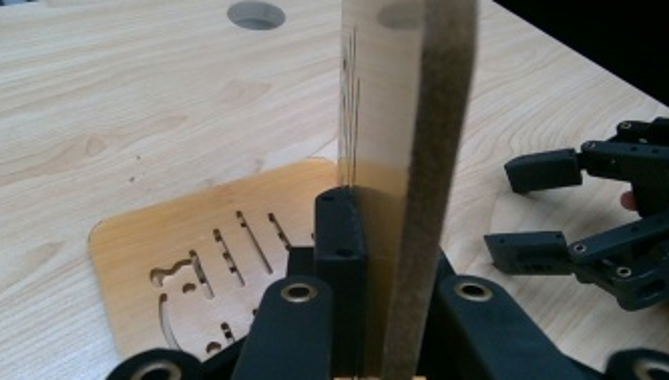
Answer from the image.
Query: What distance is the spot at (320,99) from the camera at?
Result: Approx. 0.316m.
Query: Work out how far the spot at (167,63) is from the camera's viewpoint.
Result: Approx. 0.313m.
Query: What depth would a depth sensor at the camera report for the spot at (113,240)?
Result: Approx. 0.207m.
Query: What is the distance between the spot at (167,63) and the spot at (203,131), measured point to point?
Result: Approx. 0.077m.
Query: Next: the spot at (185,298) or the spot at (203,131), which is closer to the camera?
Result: The spot at (185,298).
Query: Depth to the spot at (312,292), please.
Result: Approx. 0.074m.
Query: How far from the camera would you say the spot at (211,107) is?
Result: Approx. 0.291m.
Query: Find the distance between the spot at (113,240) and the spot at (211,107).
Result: Approx. 0.118m.
